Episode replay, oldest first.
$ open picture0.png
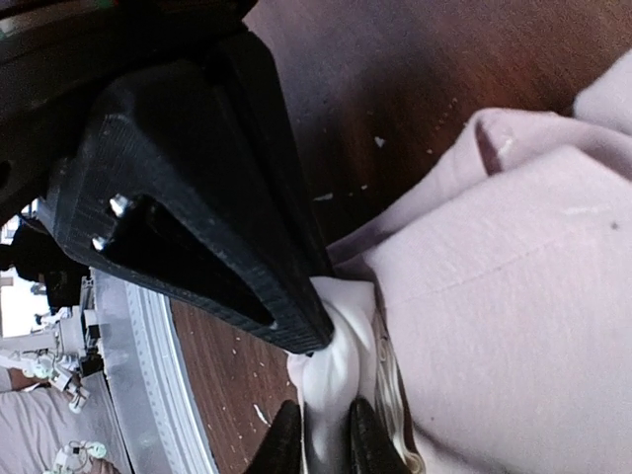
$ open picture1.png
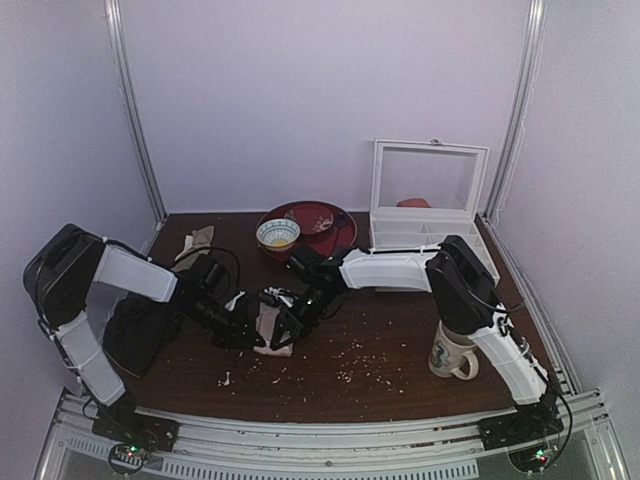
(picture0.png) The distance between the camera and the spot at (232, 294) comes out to 3.5in.
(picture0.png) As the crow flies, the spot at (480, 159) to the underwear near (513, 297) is 1.4in.
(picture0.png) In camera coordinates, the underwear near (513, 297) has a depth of 2.8in.
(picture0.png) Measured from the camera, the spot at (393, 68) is 3.7in away.
